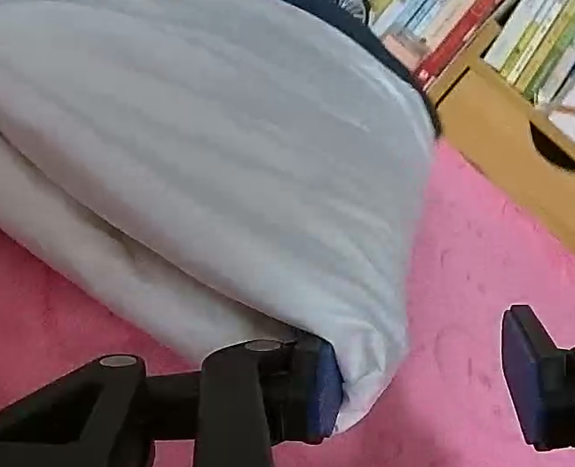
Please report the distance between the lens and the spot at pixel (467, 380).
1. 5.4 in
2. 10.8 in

2

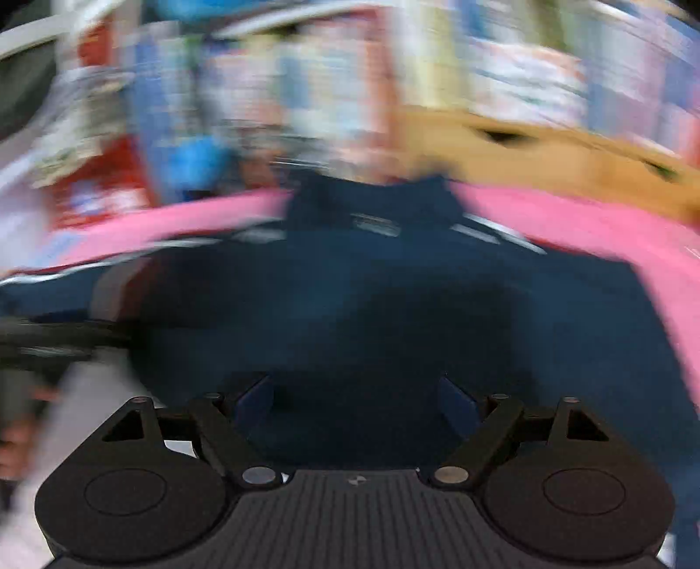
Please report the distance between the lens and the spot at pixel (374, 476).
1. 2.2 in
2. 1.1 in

1

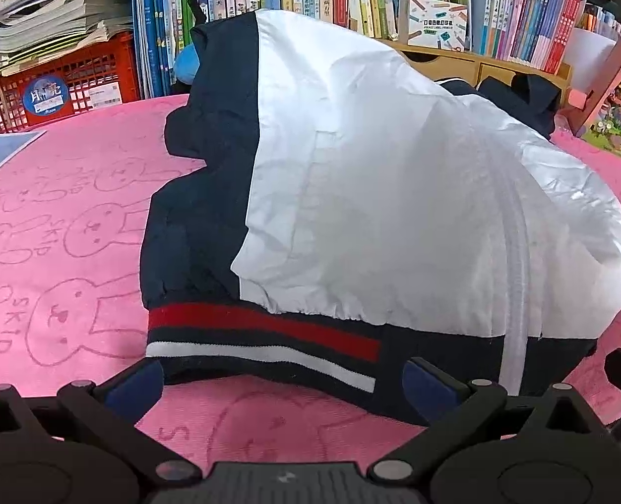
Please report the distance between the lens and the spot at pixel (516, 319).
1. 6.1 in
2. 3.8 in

1

